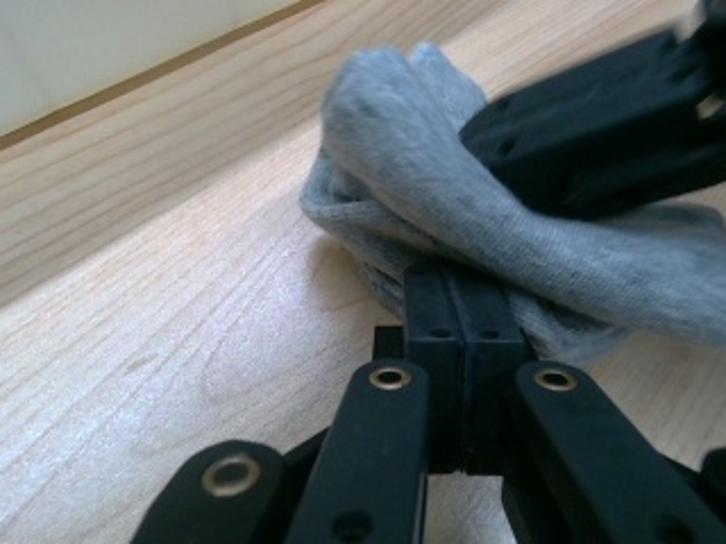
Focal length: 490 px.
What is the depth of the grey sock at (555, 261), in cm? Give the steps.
Actual size ≈ 6.4 cm
Endpoints: (322, 124), (682, 336)
Size in pixels = √((682 − 322)² + (336 − 124)²) = 418 px
Depth = focal length × actual size / size in pixels = 490 × 6.4 / 418 = 7.5 cm
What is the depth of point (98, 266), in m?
0.113
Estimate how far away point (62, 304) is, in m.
0.108
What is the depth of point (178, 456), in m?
0.095
